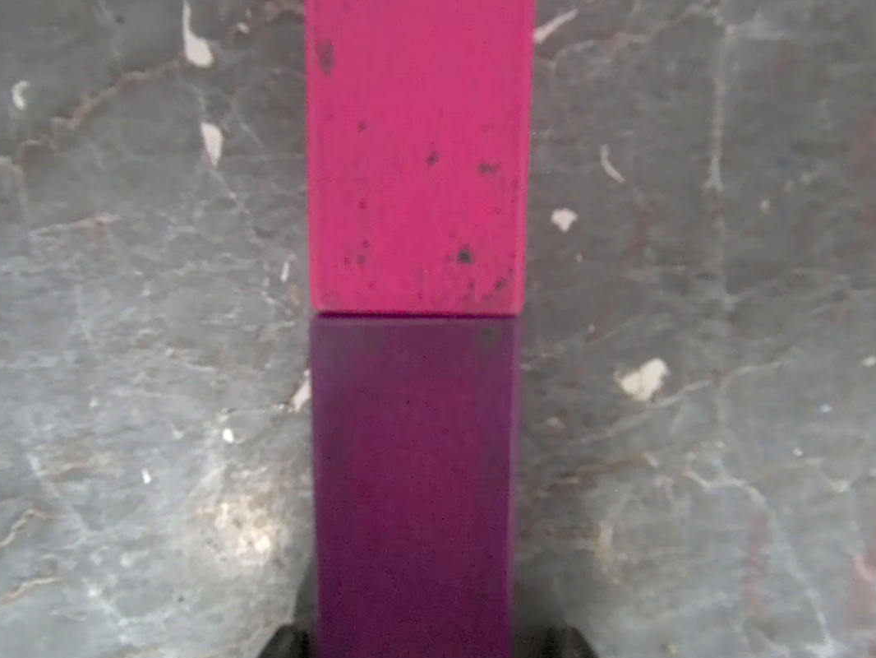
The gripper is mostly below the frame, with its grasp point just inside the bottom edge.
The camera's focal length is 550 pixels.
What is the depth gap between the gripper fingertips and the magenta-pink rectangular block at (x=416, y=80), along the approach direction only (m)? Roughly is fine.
0.01 metres
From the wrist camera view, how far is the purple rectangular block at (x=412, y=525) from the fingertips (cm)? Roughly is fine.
3 centimetres
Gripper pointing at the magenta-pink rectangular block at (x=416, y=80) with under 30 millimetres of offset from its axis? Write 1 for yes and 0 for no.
0
